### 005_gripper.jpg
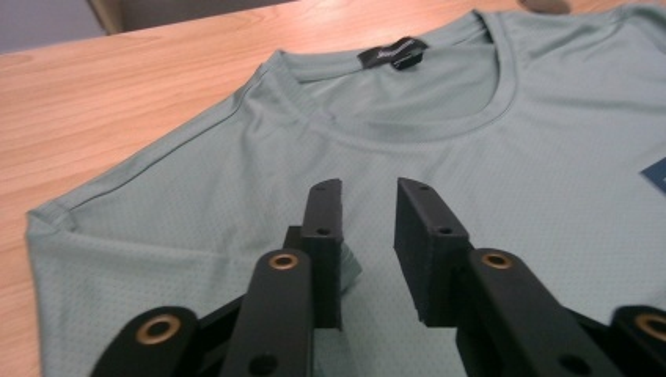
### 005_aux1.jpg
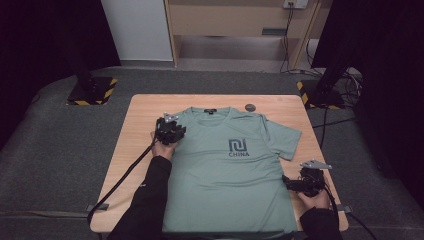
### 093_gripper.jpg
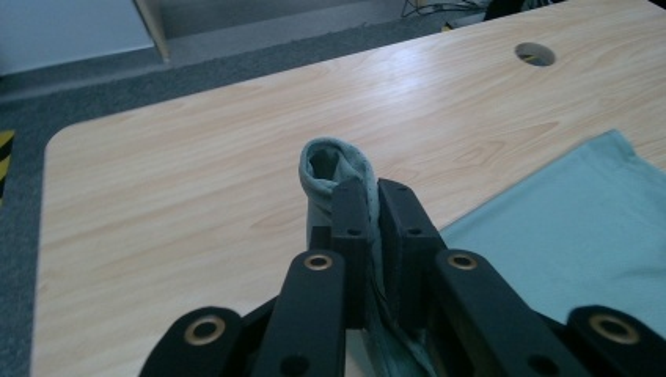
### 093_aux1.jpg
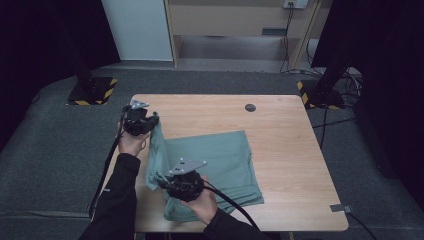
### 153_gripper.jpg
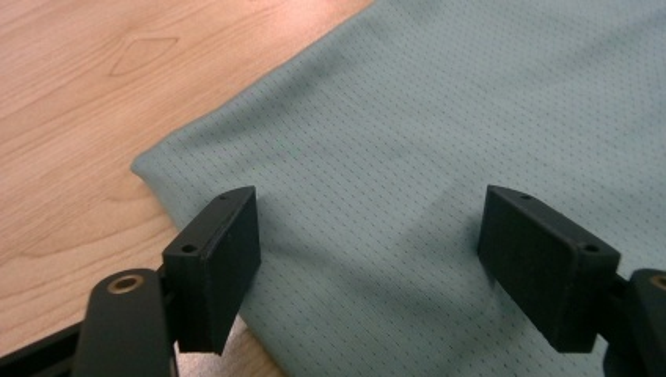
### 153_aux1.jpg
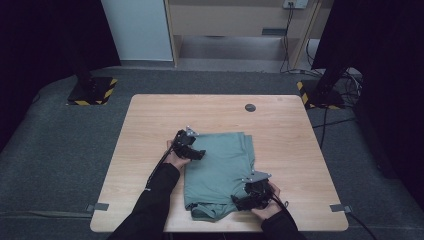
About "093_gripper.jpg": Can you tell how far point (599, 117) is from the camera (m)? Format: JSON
{"value_m": 0.358}
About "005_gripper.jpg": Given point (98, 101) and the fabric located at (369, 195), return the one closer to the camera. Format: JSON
{"value": "fabric located at (369, 195)"}
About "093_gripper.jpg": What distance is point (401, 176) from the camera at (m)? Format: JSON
{"value_m": 0.309}
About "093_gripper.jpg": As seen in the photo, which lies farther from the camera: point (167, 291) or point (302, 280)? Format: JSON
{"value": "point (167, 291)"}
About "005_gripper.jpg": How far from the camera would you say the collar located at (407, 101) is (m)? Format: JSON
{"value_m": 0.223}
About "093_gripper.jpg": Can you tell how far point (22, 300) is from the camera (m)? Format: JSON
{"value_m": 0.812}
